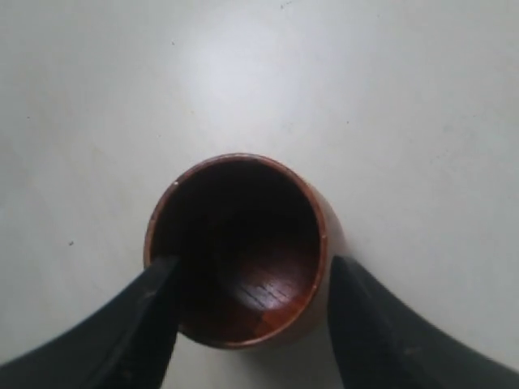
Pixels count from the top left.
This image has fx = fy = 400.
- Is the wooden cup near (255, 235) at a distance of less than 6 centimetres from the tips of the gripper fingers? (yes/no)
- no
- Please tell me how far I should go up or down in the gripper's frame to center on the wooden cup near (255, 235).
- 3.1 centimetres down
